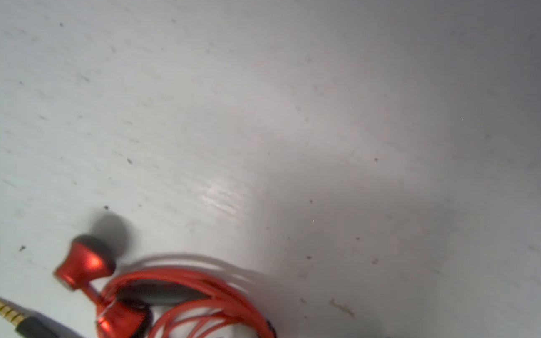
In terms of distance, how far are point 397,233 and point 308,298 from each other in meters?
0.034

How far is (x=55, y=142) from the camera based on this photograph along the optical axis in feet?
0.301

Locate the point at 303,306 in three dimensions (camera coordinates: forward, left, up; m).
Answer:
(0.089, -0.011, -0.043)

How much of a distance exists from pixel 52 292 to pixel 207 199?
0.070 metres

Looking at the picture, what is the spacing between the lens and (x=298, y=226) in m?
0.083

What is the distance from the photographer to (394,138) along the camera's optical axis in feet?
0.242

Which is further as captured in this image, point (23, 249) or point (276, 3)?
point (23, 249)

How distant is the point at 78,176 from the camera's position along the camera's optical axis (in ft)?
0.305

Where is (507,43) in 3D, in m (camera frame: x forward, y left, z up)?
(0.065, -0.057, 0.028)

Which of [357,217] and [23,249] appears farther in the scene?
[23,249]

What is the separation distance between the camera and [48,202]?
97mm

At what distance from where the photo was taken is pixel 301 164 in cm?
7.9

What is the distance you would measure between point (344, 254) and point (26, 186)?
0.103 meters

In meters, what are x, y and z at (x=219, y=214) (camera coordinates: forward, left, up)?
(0.087, 0.015, -0.013)

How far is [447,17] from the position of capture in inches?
2.60

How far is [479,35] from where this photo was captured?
0.215ft

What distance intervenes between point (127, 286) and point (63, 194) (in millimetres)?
34

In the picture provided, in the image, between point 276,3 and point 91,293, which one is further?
point 91,293

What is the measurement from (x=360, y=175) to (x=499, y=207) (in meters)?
0.040

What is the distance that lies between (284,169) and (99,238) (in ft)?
0.214

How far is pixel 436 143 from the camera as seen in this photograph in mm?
72
